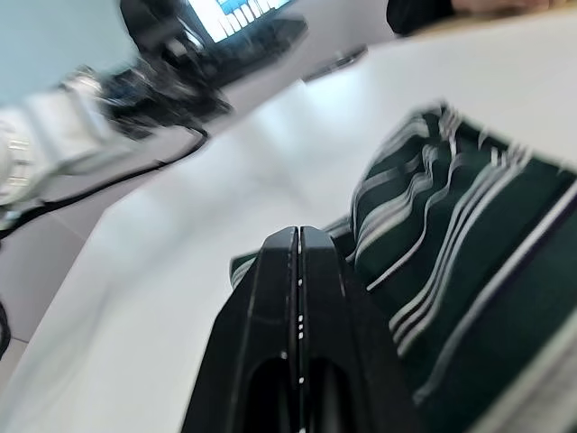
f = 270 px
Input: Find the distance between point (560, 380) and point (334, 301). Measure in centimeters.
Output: about 8.9 centimeters
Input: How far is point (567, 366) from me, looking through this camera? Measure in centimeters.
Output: about 8.7 centimeters
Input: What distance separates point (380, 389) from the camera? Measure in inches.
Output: about 2.0 inches
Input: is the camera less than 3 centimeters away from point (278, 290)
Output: no
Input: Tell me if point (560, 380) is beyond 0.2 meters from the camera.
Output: no
